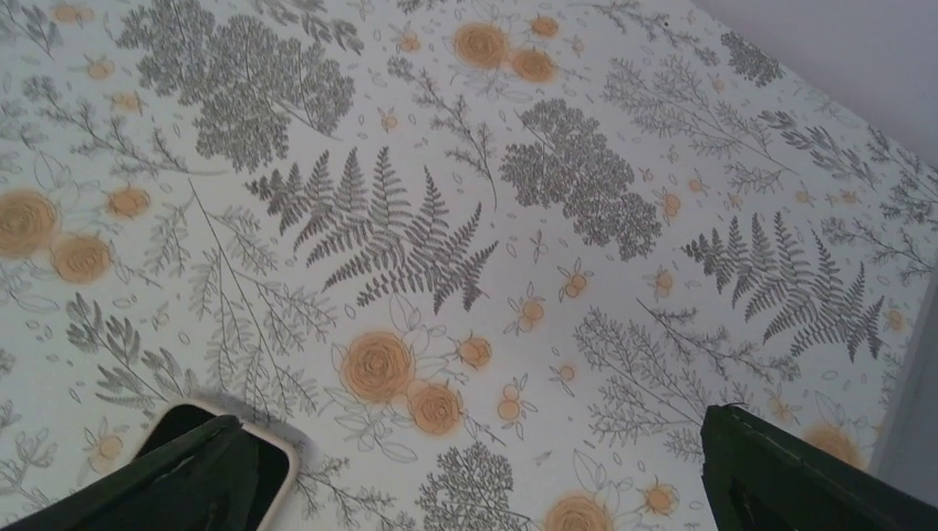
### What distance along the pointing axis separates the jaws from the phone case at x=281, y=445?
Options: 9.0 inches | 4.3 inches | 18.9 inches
4.3 inches

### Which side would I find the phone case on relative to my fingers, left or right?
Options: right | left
left

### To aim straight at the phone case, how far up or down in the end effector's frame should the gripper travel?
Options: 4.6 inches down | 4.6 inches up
4.6 inches down

